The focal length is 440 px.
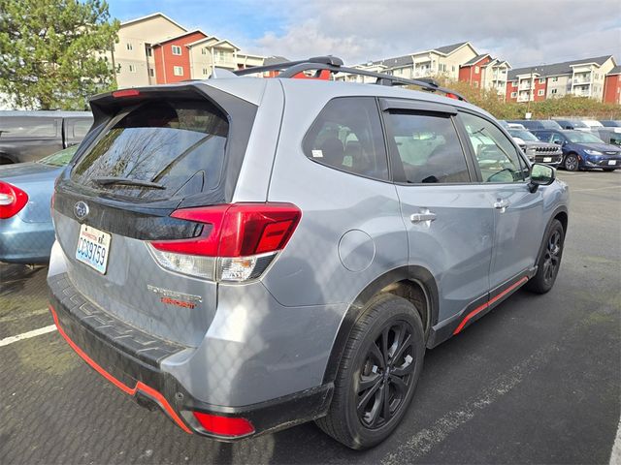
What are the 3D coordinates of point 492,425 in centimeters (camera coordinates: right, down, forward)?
(101, 107, 244)

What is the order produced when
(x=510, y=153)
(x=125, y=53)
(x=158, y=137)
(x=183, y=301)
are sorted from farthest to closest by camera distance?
(x=125, y=53)
(x=510, y=153)
(x=158, y=137)
(x=183, y=301)

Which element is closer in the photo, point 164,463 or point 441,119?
point 164,463

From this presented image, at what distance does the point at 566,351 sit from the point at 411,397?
1.52 m

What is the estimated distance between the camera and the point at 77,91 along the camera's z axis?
17891mm

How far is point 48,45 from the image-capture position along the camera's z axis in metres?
17.0

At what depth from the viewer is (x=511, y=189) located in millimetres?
3283

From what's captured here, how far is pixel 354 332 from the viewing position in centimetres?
201

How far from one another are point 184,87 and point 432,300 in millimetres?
1730

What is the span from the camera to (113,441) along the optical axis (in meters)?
2.29

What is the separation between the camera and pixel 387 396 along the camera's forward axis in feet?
7.58

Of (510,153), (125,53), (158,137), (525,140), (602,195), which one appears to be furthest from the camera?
(125,53)

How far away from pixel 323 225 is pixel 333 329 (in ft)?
1.50

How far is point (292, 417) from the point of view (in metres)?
1.84

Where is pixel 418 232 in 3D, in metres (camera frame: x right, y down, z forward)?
(0.56, 0.00, 2.30)

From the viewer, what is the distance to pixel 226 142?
1.81m

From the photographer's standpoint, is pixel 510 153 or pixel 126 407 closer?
pixel 126 407

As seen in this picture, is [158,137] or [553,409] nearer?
[158,137]

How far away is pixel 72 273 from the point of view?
2424 mm

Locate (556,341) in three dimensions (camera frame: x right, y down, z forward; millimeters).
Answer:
(1900, 843, 3412)

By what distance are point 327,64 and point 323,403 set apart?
1847mm

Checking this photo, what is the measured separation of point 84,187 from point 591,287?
15.6 ft

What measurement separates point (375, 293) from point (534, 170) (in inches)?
94.3
